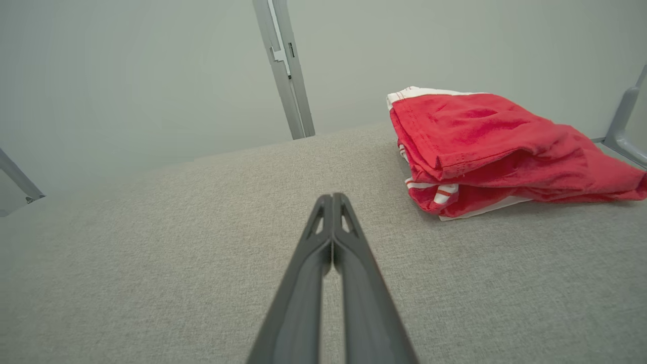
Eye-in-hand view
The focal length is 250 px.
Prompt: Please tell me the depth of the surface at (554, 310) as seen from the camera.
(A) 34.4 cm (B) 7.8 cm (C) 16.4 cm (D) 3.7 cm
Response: (C) 16.4 cm

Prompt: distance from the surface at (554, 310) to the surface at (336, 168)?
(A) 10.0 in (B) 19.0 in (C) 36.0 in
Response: (A) 10.0 in

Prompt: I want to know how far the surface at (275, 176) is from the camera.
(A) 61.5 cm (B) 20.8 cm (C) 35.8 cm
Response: (C) 35.8 cm

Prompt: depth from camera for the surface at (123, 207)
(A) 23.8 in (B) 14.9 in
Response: (B) 14.9 in

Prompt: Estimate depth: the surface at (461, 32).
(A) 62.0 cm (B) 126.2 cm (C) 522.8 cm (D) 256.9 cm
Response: (A) 62.0 cm

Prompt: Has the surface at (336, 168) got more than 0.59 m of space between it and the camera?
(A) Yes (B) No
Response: (B) No

